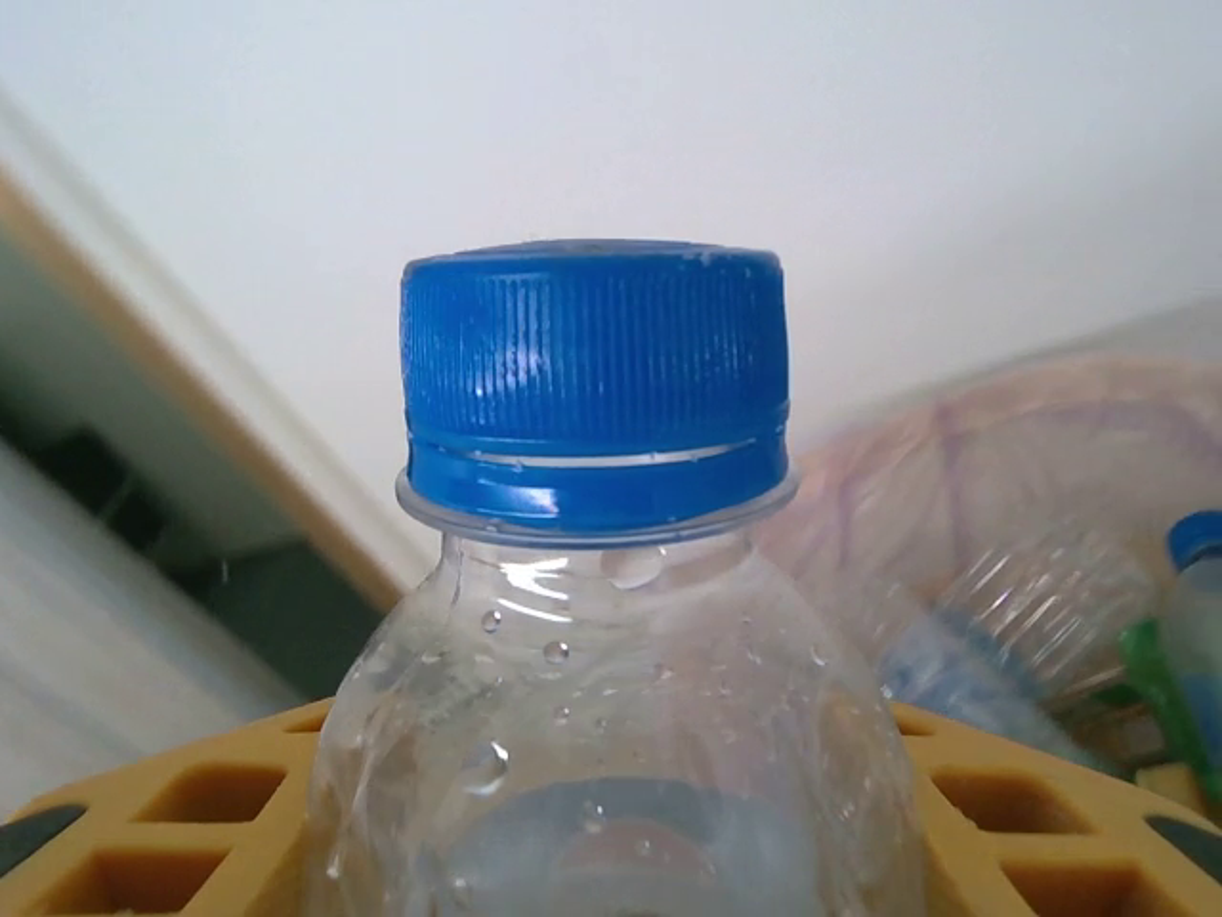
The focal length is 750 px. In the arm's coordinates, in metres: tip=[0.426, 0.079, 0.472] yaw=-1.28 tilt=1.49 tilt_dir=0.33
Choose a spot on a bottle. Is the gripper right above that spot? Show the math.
Bottle: pixel (608, 717)
Where the gripper would land: (612, 725)
Offset right in the picture: about 0.012 m
Offset up in the picture: about -0.019 m
Picture right, in the arm's axes = (cos(yaw), sin(yaw)) = (cos(-1.28), sin(-1.28)) = (0.287, -0.958)
Picture up, in the arm's axes = (-sin(yaw), cos(yaw)) = (0.958, 0.287)
Move = offset right * picture right + offset up * picture up = 0.012 * (0.287, -0.958) + (-0.019) * (0.958, 0.287) = (-0.015, -0.017) m
Target = tip + move = (0.426, 0.079) + (-0.015, -0.017) = (0.411, 0.062) m
Length of the move = sqrt((-0.015)^2 + (-0.017)^2) = 0.023 m
Lined up (within 0.02 m)? 0.023 >= 0.02, so no
